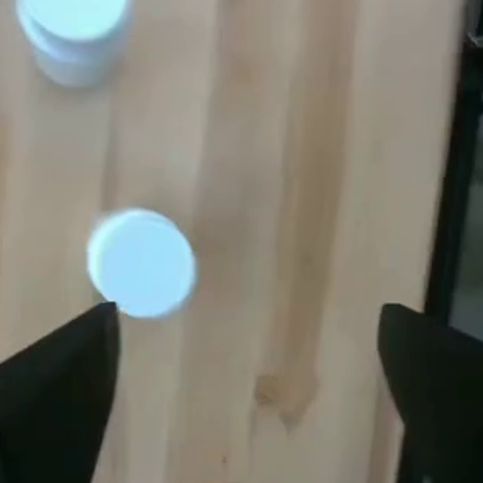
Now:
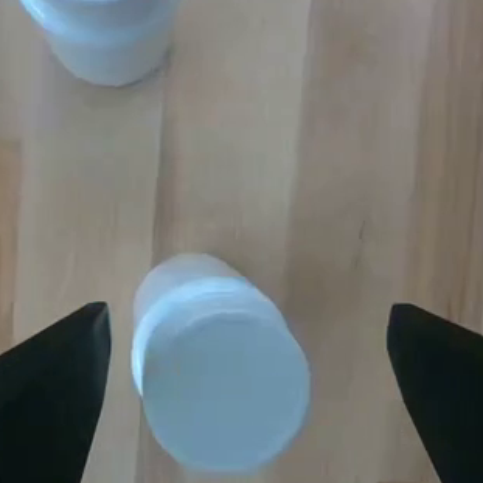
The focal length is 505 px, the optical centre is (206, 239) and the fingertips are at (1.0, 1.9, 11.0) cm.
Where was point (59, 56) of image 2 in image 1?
[42, 67]
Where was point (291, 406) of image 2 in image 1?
[181, 278]
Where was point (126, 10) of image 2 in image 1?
[94, 45]
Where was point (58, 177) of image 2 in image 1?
[36, 149]
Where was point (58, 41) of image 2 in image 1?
[44, 58]
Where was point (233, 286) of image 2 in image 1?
[151, 212]
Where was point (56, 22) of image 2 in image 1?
[48, 48]
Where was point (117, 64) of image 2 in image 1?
[84, 76]
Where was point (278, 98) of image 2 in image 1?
[191, 98]
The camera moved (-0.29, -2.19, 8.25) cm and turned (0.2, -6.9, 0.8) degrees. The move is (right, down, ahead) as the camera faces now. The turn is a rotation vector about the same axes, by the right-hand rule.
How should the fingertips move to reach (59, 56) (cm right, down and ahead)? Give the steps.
Match in image 1: (42, 67)
Lens distortion: small
Without the rotation = (42, 67) rotated by (-0.2, 6.9, -0.8) degrees = (105, 76)
Disparity in x = 105 - 59 = 46 px
Pixels from centre = 105 - 206 = -101 px
Depth = (focal length * move right - pixels from centre * move ahead) / disparity = (505 * (-0.29) - (-101) * 8.25) / 46 = (-146.45 - (-833.25)) / 46 = 686.8 / 46 = 14.9 cm
Right of the camera = (x - centre x) * depth / focal length = (59 - 206) * 14.9 / 505 = -4.3 cm
Down from the camera = (y - centre y) * depth / focal length = (56 - 239) * 14.9 / 505 = -5.4 cm
From the fingertips = (right, down, depth) - fingertips = (-4.3, -5.4, 14.9) - (1.0, 1.9, 11.0) = (-5.3, -7.3, 3.9) cm
Between the fingers? no
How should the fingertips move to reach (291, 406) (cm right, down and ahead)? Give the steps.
Match in image 1: (181, 278)
Lens distortion: small
Without the rotation = (181, 278) rotated by (-0.2, 6.9, -0.8) degrees = (242, 280)
Disparity in y = 280 - 406 = -126 px
Pixels from centre = 280 - 239 = 41 px
Depth = (focal length * move down - pixels from centre * move ahead) / disparity = (505 * (-2.19) - 41 * 8.25) / (-126) = (-1105.95 - 338.25) / (-126) = -1444.2 / (-126) = 11.5 cm
Right of the camera = (x - centre x) * depth / focal length = (291 - 206) * 11.5 / 505 = 1.9 cm
Down from the camera = (y - centre y) * depth / focal length = (406 - 239) * 11.5 / 505 = 3.8 cm
From the fingertips = (right, down, depth) - fingertips = (1.9, 3.8, 11.5) - (1.0, 1.9, 11.0) = (0.9, 1.9, 0.5) cm
Between the fingers? no
